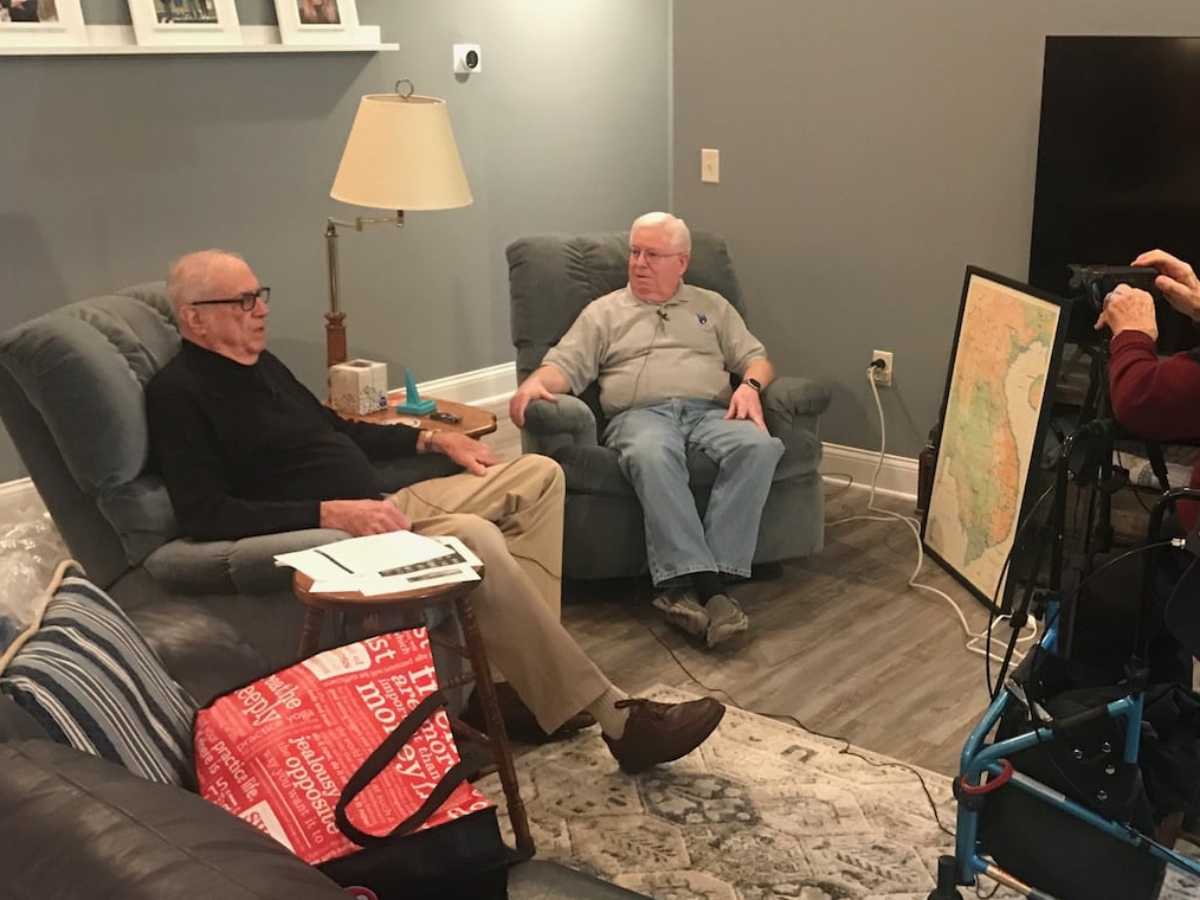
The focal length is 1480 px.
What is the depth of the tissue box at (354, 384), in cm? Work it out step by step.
Opposite edges: (329, 387), (388, 387)
Real size ≈ 15.4 cm
Apparent size = 388 − 329 = 59 px
Distance = focal length × real size / apparent size = 1480 × 15.4 / 59 = 386.3 cm
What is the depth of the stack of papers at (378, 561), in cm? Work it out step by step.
Opposite edges: (274, 558), (482, 566)
Real size ≈ 35.7 cm
Apparent size = √((482 − 274)² + (566 − 558)²) = 208 px
Distance = focal length × real size / apparent size = 1480 × 35.7 / 208 = 254.0 cm
